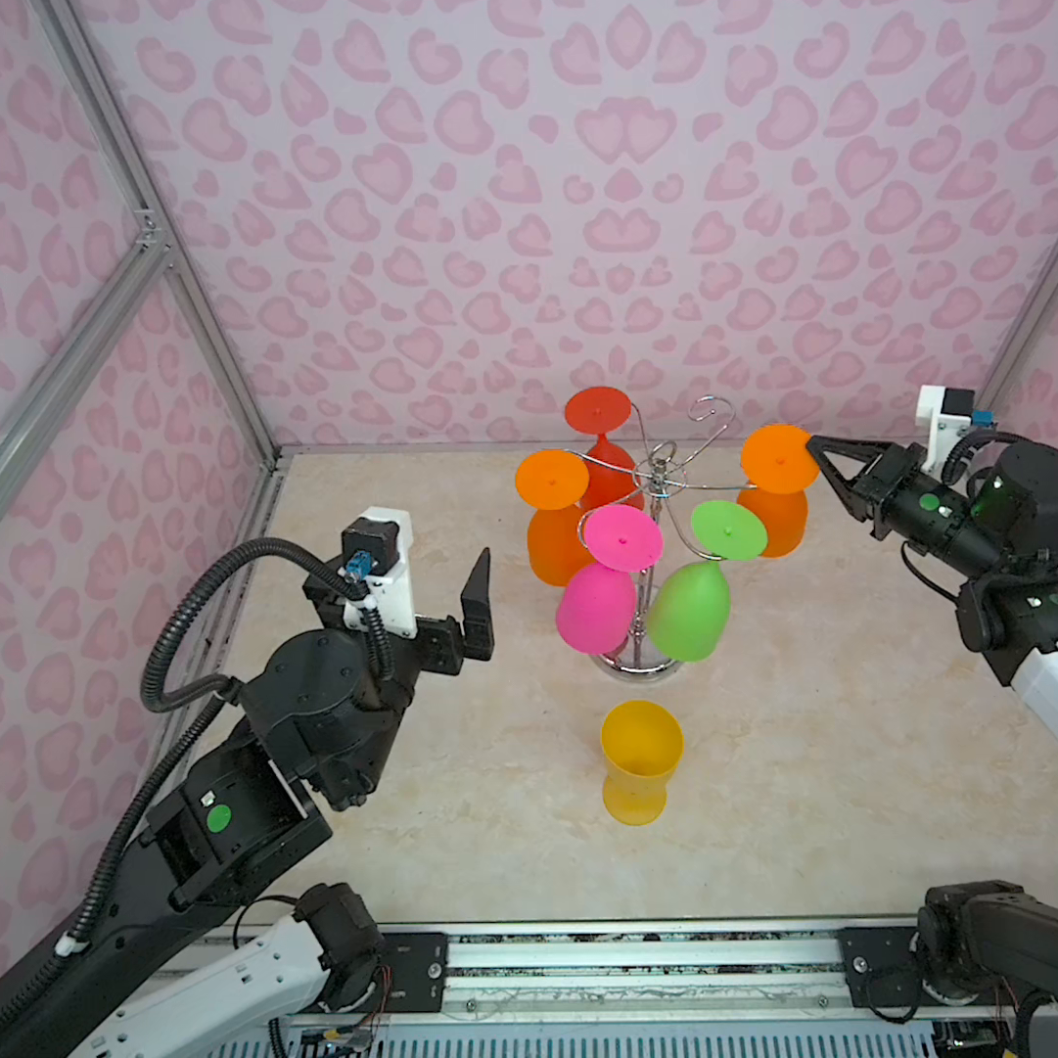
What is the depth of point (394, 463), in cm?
121.6
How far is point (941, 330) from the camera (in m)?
1.102
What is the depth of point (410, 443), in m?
1.260
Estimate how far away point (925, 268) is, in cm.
102.2
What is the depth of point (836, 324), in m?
1.095
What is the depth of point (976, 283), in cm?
104.2
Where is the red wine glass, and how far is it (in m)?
(600, 411), 0.815 m
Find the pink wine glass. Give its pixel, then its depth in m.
(596, 610), 0.767 m
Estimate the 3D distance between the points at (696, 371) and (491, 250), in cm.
36.8
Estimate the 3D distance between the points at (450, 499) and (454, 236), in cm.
39.5
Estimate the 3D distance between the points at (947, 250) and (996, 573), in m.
0.616
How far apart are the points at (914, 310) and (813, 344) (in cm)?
14.6
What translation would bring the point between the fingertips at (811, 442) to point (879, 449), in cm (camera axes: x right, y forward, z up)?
4.6, -4.7, -1.0
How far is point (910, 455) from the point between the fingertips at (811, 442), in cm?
10.7
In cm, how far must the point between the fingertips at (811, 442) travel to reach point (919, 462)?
10.9
